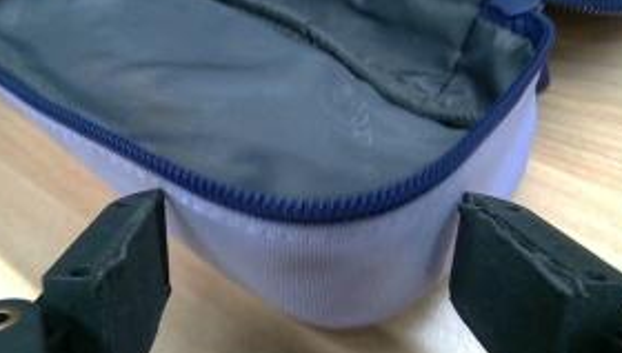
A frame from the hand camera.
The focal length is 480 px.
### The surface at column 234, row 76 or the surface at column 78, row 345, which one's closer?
the surface at column 78, row 345

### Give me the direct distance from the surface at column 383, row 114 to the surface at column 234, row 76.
54 millimeters

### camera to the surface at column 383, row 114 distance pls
163 millimeters

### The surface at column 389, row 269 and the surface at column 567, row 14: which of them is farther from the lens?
the surface at column 567, row 14

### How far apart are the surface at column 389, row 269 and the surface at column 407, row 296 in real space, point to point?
30 millimeters

